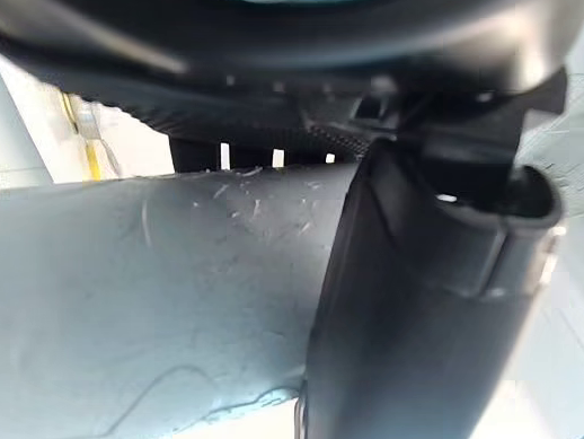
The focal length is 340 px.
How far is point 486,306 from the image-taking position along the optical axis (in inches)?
1.95

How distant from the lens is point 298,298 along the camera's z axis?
85 mm

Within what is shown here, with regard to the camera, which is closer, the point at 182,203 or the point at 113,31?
the point at 113,31

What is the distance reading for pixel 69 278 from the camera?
0.263 feet

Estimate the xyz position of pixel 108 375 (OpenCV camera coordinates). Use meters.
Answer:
(-0.040, 0.034, 0.076)

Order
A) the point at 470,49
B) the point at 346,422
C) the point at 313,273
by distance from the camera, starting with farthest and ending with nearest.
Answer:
1. the point at 313,273
2. the point at 346,422
3. the point at 470,49

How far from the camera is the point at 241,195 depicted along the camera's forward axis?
94 mm

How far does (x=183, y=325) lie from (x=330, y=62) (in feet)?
0.21

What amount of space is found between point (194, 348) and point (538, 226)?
7.2 cm

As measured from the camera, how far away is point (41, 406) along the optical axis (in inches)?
2.93

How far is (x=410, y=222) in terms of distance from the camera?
4.9 cm

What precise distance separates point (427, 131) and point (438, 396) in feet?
0.15

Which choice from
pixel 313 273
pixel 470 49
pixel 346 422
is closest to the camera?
pixel 470 49

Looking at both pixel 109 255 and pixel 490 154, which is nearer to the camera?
pixel 490 154

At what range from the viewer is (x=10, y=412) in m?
0.07

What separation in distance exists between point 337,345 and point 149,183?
0.06 metres

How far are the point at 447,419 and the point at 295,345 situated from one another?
0.04 m

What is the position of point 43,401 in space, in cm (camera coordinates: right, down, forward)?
(-5.3, 3.9, 7.5)

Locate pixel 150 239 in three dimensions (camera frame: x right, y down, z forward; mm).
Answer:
(-34, 5, 85)

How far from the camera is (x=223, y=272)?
0.279 feet

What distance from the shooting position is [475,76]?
49 millimetres

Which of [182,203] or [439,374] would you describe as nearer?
[439,374]
